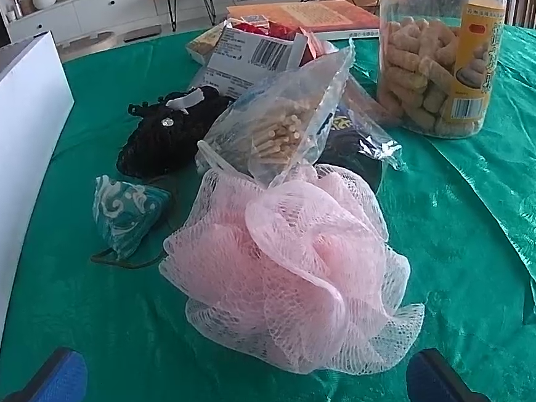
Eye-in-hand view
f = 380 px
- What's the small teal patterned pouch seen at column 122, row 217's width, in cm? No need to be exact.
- Approx. 4 centimeters
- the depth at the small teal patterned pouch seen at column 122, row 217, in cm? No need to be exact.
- Approx. 24 centimeters
